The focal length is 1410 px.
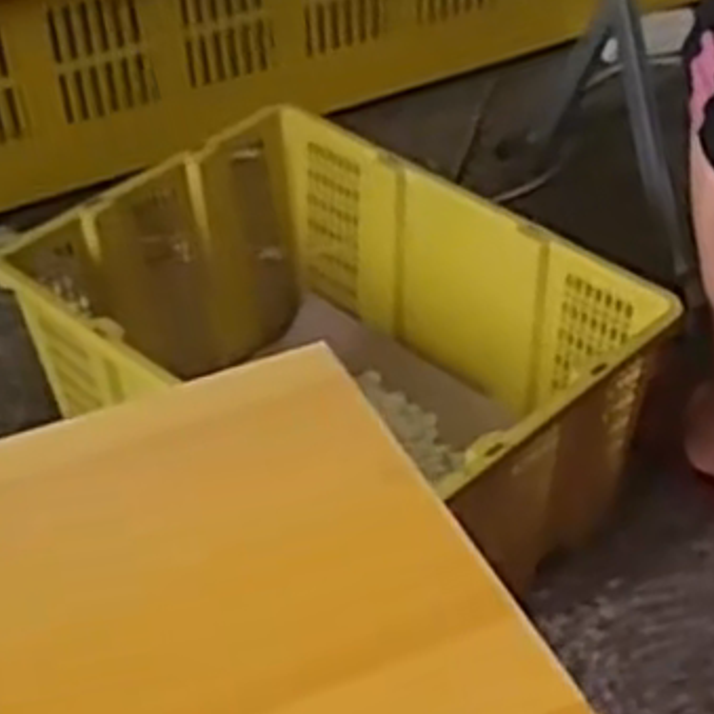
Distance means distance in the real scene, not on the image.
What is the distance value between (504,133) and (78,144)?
1.708ft

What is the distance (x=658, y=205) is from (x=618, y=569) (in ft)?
1.30

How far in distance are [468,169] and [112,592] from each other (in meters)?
1.25

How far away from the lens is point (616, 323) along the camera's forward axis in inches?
47.22

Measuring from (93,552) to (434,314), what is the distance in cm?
80.7

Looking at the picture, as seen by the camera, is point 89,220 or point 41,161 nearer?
point 89,220

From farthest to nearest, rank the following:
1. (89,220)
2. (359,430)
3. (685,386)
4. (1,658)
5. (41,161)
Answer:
(41,161) → (685,386) → (89,220) → (359,430) → (1,658)

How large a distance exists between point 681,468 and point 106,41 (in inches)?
32.18

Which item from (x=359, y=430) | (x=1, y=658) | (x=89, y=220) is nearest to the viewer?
(x=1, y=658)

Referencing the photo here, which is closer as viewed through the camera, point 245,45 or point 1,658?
point 1,658

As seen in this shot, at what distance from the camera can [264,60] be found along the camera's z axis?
172.8cm

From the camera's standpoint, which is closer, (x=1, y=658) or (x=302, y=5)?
(x=1, y=658)

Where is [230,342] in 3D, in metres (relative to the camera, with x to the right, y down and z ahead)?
(-0.131, -0.015, 1.471)

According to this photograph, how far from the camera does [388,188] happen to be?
1.34m

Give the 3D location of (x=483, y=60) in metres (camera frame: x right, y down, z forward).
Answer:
(0.161, -0.376, 1.804)

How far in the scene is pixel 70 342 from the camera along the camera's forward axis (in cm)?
119.2

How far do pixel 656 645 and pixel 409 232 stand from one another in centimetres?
44.4

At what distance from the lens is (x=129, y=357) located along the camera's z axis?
1.16 meters

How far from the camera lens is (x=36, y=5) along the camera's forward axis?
157.5 centimetres

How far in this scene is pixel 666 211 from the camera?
1442 millimetres

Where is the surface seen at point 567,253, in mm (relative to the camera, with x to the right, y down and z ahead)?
(180, -88, 1206)

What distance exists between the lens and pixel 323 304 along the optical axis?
1488 millimetres

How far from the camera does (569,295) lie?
3.989ft
